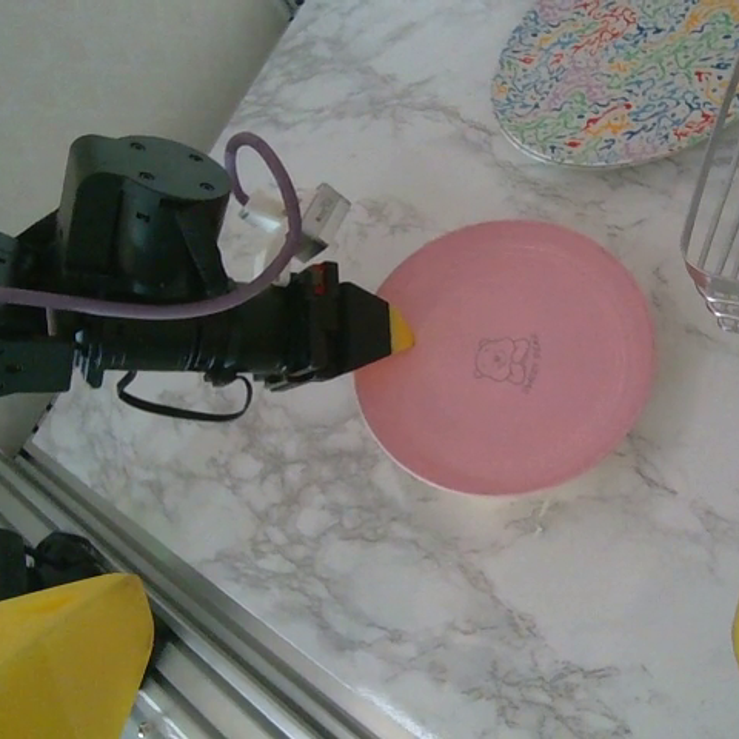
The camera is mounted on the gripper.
[request] How much approach distance remains between the fingertips and the pink plate at (522, 384)?
[reply] 29.9 cm
[request] The gripper needs to line up with the pink plate at (522, 384); what side-to-side move does that take?
[reply] Right by 5.3 cm
